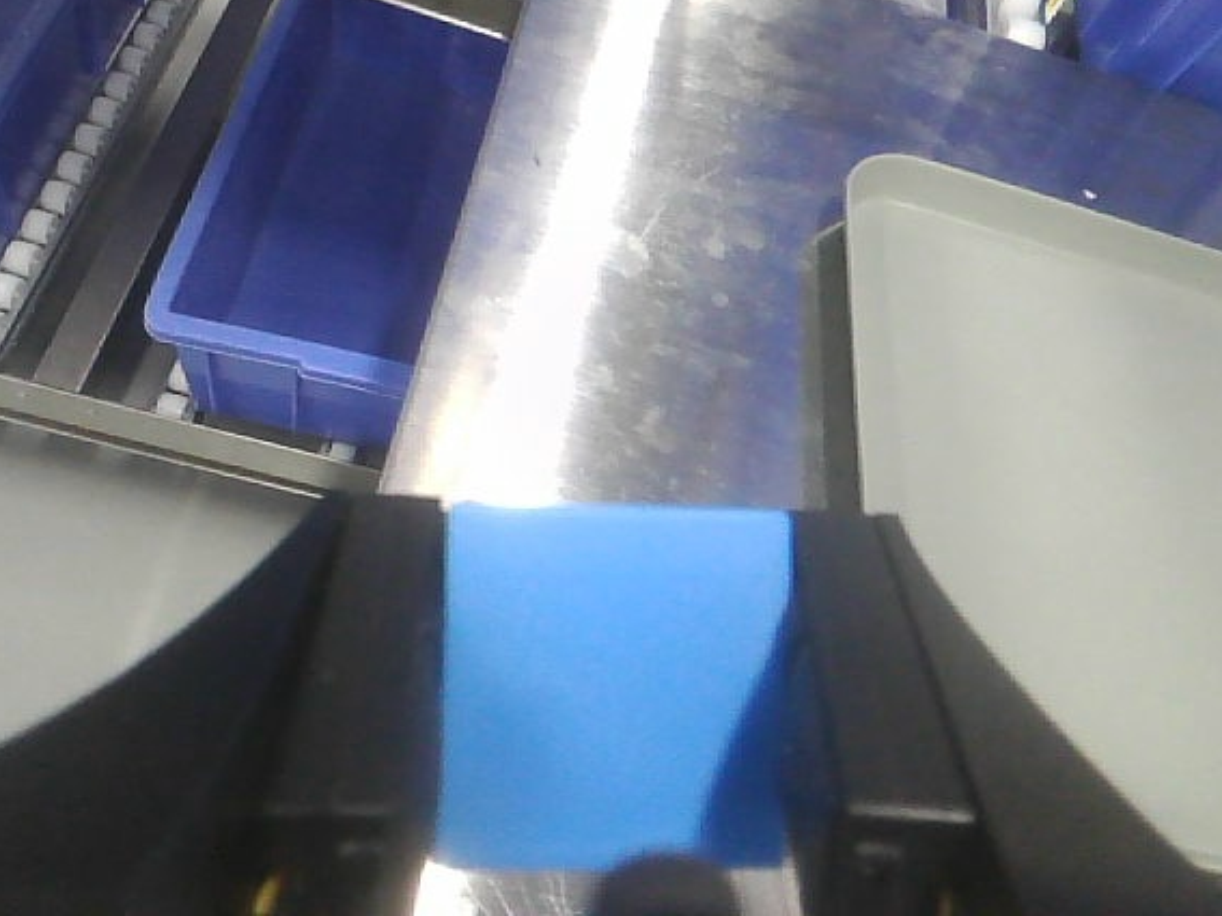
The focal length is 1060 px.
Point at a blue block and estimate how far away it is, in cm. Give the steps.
Position in the image: (615, 634)
Edges: (609, 864), (618, 506)
Apparent size = sqrt((618 - 609)^2 + (864 - 506)^2) = 358 px
Physical size ≈ 3.2 cm
Distance = focal length * physical size / apparent size = 1060 * 3.2 / 358 = 9.5 cm
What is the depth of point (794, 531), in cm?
10.4
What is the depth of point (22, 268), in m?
0.986
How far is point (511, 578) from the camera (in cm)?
10.0
